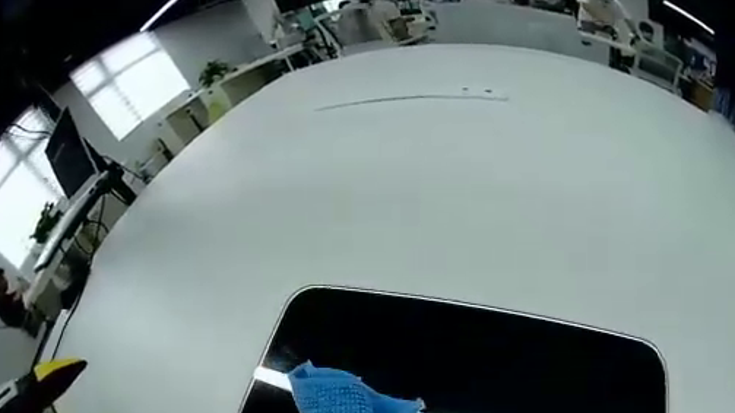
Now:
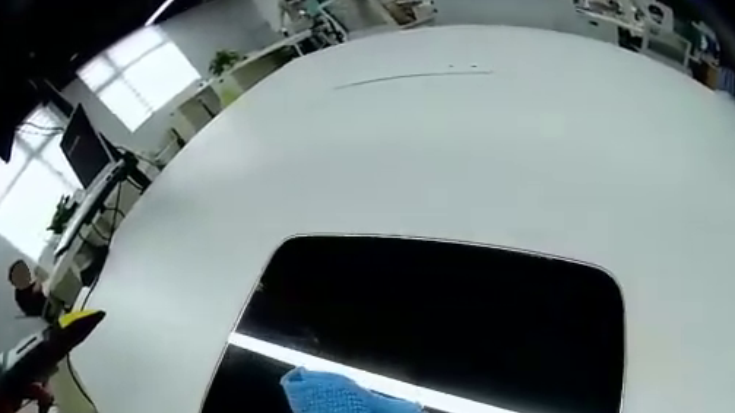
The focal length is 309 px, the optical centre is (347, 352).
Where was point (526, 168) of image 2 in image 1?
[557, 217]
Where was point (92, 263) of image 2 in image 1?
[72, 284]
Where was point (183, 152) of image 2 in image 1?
[170, 167]
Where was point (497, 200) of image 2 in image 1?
[532, 256]
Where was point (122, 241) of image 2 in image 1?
[104, 262]
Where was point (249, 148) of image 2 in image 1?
[243, 168]
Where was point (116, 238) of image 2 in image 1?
[98, 258]
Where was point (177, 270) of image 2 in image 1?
[166, 309]
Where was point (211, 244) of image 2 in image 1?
[204, 281]
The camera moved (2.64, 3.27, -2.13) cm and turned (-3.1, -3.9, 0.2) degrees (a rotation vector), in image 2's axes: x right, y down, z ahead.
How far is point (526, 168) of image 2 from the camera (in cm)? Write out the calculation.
In image 1: (557, 217)
Lens distortion: too large to triangulate
Depth by eye ≈ 17.3 cm
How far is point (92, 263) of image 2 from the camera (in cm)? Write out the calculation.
In image 1: (72, 284)
Lens distortion: too large to triangulate
Depth by eye ≈ 47.4 cm
